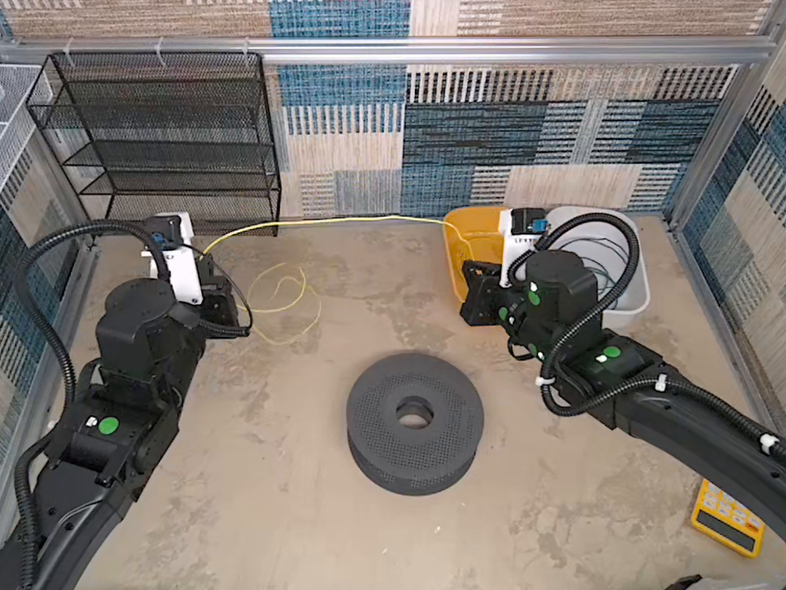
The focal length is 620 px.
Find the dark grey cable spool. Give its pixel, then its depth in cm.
(393, 458), 85.1 cm
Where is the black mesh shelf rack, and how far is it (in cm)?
(150, 144), 112.3 cm
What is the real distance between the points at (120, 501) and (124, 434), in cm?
5.2
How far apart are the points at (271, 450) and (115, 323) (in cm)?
49.1
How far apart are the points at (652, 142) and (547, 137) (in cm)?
20.2
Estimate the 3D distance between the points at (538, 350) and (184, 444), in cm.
56.2
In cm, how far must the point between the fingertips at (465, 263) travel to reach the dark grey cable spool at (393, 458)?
28.6
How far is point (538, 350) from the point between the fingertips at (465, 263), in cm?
19.6
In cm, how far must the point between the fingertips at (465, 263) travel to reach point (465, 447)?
26.8
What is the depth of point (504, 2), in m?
0.944
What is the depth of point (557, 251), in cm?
63.7
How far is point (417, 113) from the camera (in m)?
1.103
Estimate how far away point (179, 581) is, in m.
0.809
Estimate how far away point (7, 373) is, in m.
0.988
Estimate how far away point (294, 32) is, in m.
0.972
